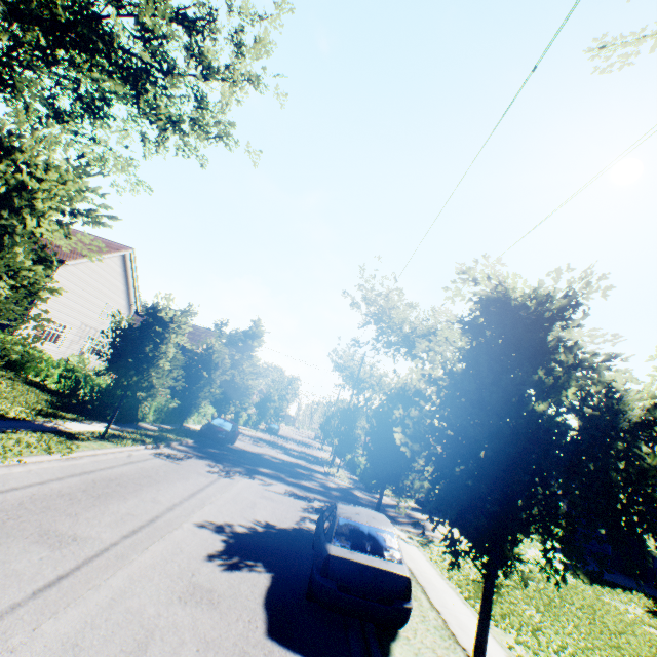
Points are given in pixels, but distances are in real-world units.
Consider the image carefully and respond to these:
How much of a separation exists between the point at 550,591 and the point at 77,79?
88.4 feet

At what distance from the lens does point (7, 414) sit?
1186 cm

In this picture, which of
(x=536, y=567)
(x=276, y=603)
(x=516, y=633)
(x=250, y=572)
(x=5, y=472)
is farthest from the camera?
(x=536, y=567)

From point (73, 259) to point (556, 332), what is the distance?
3006 cm

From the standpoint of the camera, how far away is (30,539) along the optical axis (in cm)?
541

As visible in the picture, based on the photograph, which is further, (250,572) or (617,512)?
(250,572)

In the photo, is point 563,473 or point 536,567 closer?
point 563,473

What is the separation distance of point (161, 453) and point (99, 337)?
21161 mm

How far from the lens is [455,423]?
521 centimetres

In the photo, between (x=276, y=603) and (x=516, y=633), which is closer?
(x=276, y=603)

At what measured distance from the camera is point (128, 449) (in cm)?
1305

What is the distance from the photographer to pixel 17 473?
768 cm

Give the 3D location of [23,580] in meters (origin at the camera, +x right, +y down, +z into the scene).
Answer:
(-4.17, 3.44, 4.48)

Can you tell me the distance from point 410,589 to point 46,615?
549 cm

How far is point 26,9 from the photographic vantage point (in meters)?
7.90

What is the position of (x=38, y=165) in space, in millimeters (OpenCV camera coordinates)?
(-6776, -3802, 7676)

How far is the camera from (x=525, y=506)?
15.9 ft

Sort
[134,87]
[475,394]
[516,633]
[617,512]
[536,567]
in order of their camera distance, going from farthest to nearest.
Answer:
1. [536,567]
2. [134,87]
3. [516,633]
4. [475,394]
5. [617,512]

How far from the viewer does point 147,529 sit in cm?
714

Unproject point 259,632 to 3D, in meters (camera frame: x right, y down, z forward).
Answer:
(-1.07, 4.71, 5.09)

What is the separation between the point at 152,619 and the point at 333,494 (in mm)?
15431

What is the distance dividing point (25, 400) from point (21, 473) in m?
8.60

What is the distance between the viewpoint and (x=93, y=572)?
5148mm
